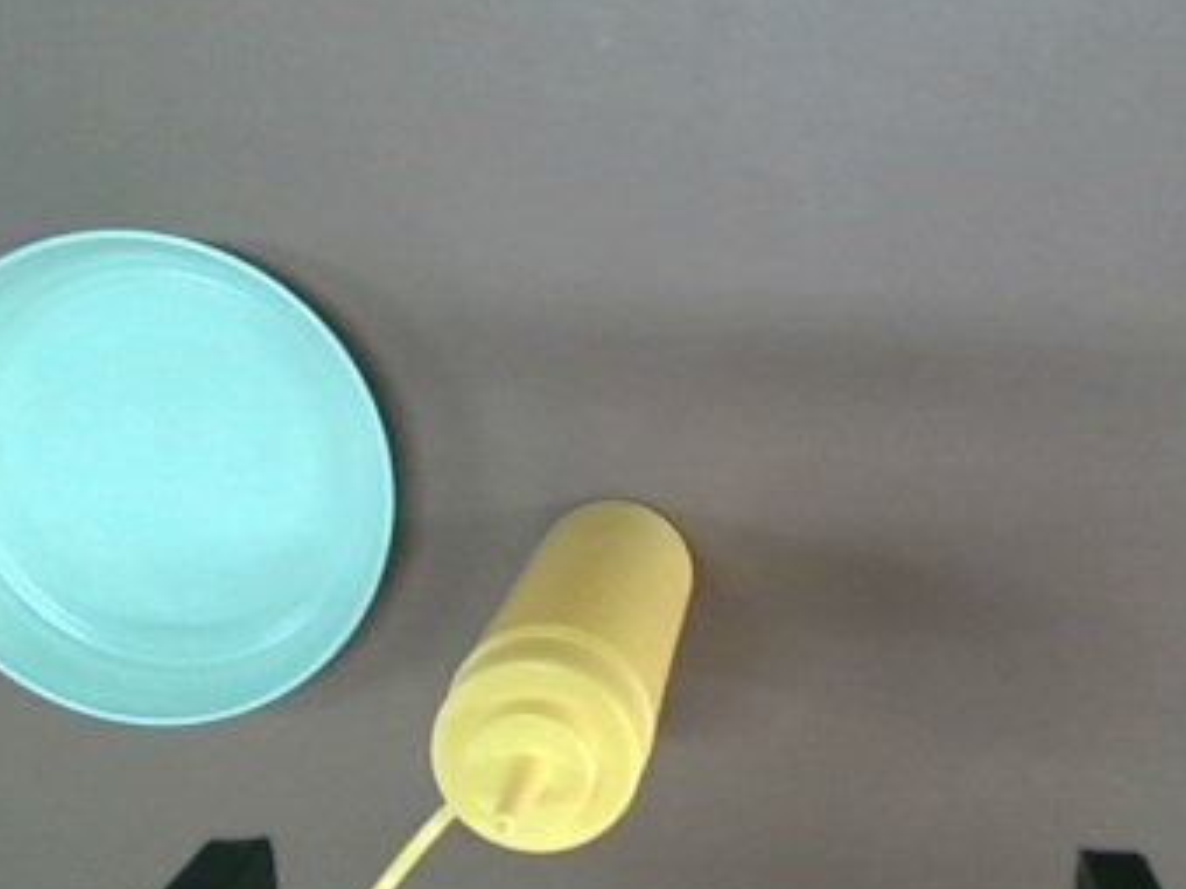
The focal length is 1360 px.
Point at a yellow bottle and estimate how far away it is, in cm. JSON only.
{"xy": [547, 719], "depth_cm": 38.2}
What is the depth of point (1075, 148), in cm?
51.8
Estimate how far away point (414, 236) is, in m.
0.53
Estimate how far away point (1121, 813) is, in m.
0.57
